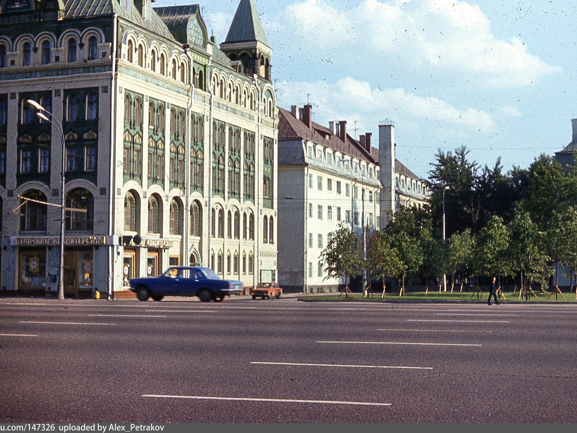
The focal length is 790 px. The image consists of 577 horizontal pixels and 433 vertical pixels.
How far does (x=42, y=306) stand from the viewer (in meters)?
26.9

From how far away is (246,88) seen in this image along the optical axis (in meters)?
66.5

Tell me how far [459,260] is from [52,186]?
1349 inches

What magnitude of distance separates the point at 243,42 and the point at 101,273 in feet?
96.3

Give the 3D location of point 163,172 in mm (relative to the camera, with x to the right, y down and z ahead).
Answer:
(-8637, -3056, 54856)

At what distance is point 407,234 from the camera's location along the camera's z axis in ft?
240

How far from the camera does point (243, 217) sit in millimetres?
66159

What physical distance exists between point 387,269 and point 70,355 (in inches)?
1673

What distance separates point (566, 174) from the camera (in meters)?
69.4

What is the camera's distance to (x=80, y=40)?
1983 inches

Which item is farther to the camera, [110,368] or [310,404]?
[110,368]

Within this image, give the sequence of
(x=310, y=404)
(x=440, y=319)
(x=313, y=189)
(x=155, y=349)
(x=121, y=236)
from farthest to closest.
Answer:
1. (x=313, y=189)
2. (x=121, y=236)
3. (x=440, y=319)
4. (x=155, y=349)
5. (x=310, y=404)

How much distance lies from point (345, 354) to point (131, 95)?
41.2 metres

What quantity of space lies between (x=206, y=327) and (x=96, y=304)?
15.4 meters

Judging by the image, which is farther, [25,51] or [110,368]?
[25,51]

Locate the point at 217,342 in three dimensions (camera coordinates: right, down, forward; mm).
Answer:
(-1322, 2347, 14793)

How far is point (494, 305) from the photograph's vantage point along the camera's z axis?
35.8m

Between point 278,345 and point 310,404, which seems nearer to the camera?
point 310,404

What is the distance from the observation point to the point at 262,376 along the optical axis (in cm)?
1069

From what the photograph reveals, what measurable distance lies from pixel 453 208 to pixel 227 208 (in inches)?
1059

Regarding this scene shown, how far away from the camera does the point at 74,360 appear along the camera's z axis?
12177mm

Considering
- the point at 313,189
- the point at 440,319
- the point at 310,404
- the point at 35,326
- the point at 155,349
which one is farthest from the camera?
the point at 313,189

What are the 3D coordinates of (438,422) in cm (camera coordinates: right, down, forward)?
(149, 204, 785)
